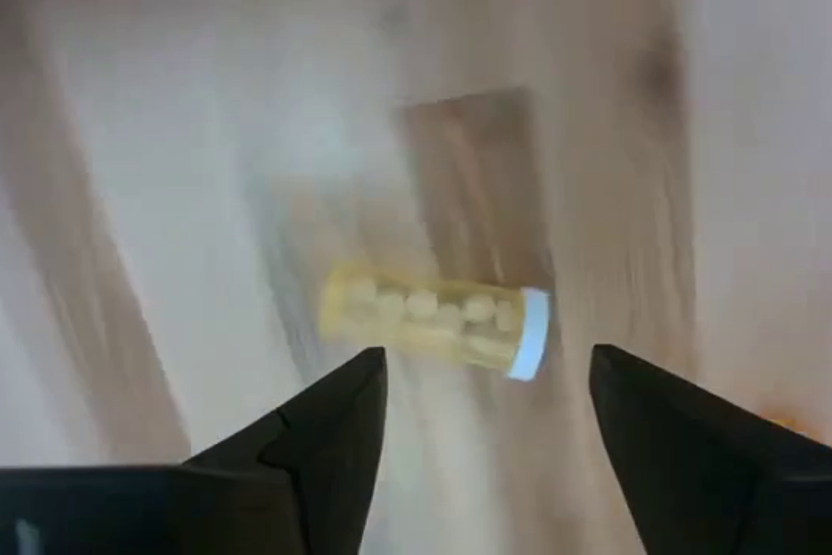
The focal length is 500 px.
How long is the yellowish bottle in reality?
0.071 m

Not the pixel distance, the real one: how far is the yellowish bottle at (x=470, y=322) from the white cap at (x=532, y=347)?
0.021 m

How wide should I open the fingers to get around the yellowish bottle?
0.025 m

